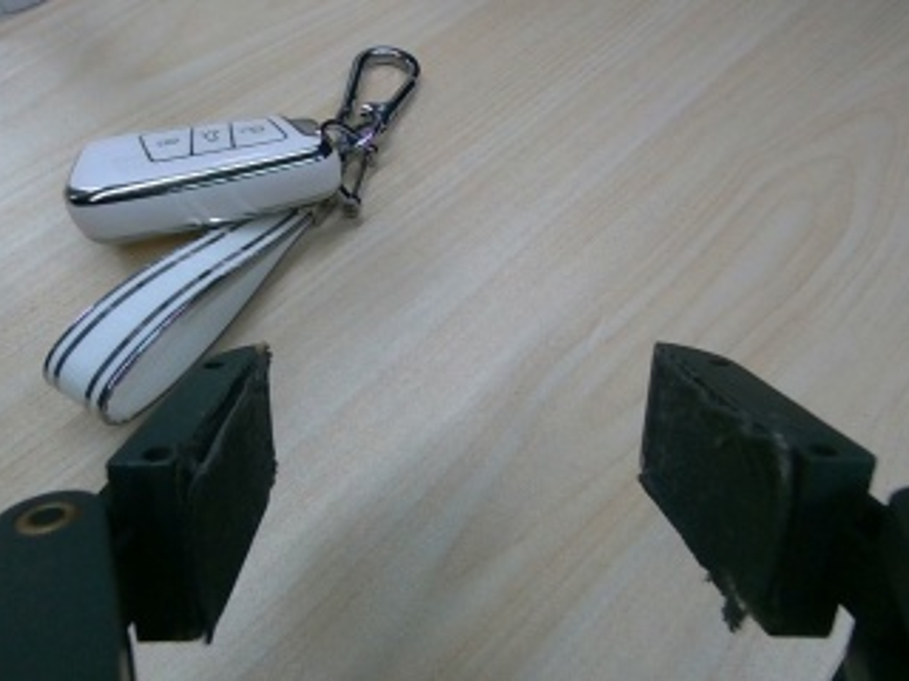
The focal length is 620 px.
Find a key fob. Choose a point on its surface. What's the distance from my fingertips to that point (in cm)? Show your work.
Where the fingertips would meet: pixel (464, 381), depth ≈ 11.4 cm
Key fob: pixel (214, 174), depth ≈ 14.9 cm
Forward = object depth − fingertip depth = 14.9 − 11.4 = 3.5 cm
Right of the fingertips ≈ -5.7 cm
Down from the fingertips ≈ -4.8 cm
Distance = √(forward² + right² + down²) = √(3.5² + (-5.7)² + (-4.8)²) = 8.2 cm
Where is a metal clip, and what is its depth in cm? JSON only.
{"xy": [359, 123], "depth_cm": 18.8}
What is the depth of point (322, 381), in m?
0.148
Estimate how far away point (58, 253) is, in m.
0.165
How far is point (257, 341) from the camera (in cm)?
15.3
